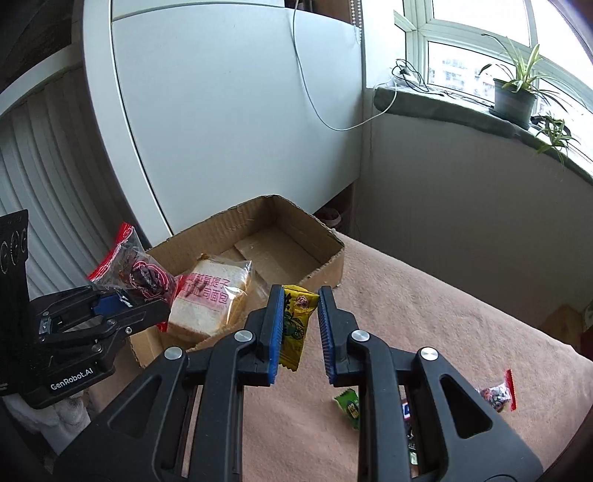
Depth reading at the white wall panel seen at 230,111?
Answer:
Around 0.314m.
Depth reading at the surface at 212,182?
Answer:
Around 0.349m.
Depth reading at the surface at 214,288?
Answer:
Around 0.238m.
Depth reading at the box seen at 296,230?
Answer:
Around 0.338m.
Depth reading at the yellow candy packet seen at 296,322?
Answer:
Around 0.111m.
